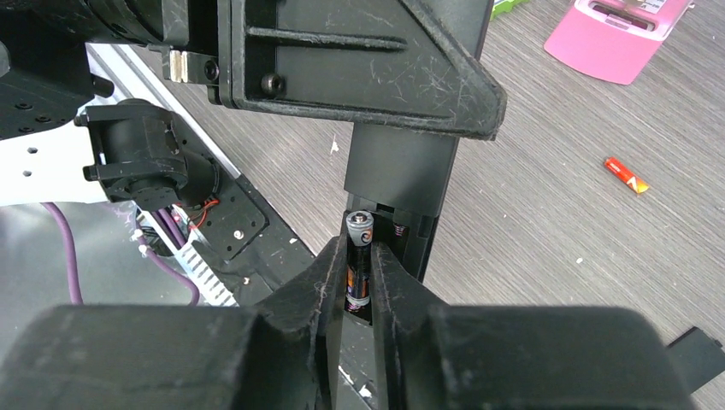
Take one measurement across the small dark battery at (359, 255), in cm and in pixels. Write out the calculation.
Real size ≈ 3.9 cm
Edge pixels: (359, 211), (359, 309)
Size in pixels = 309 - 211 = 98 px
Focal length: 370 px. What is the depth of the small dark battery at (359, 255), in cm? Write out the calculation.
Distance = focal length * real size / size in pixels = 370 * 3.9 / 98 = 14.7 cm
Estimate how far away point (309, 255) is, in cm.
40.8
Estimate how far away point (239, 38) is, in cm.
11.2
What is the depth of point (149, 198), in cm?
33.5
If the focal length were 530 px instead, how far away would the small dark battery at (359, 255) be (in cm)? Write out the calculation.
Distance = focal length * real size / size in pixels = 530 * 3.9 / 98 = 21.1 cm
